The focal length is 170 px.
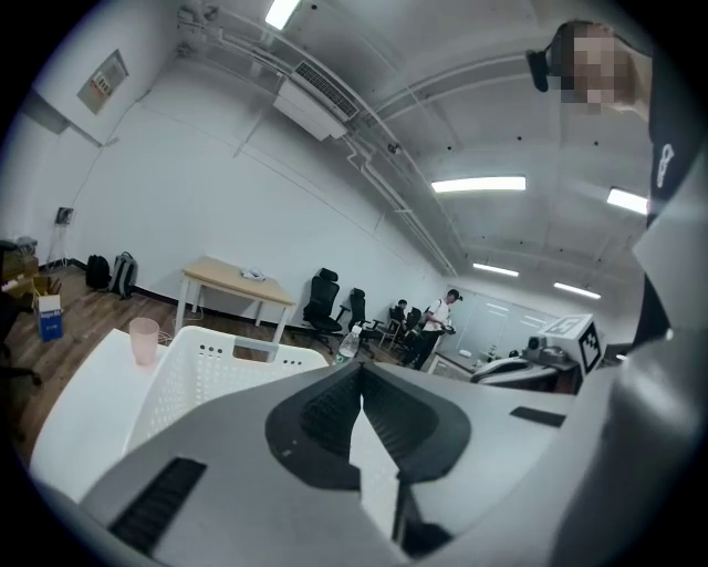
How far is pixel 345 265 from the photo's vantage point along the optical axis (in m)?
2.965

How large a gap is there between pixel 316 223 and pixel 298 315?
1.493m

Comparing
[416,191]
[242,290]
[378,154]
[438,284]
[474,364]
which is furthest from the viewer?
[438,284]

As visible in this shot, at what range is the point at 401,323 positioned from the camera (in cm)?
361.1

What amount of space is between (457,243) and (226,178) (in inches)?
217.01

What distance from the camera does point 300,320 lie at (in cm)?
264.8

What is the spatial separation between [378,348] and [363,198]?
303.9 cm

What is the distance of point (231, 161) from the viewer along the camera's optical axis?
1.499 m

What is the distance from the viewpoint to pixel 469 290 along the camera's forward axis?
4642mm

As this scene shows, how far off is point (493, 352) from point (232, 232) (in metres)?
5.900

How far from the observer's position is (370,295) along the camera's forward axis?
3.526 metres

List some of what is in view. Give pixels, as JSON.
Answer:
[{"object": "pink cup", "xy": [144, 340]}]

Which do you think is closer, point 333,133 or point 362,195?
point 333,133

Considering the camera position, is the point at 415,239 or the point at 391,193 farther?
the point at 415,239

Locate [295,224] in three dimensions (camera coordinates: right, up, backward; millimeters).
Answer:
(-886, 825, -2255)

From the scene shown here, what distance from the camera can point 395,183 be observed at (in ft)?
9.606

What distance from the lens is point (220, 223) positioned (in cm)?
164.0

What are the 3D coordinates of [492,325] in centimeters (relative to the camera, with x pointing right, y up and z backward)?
(371.4, -119.9, -378.1)
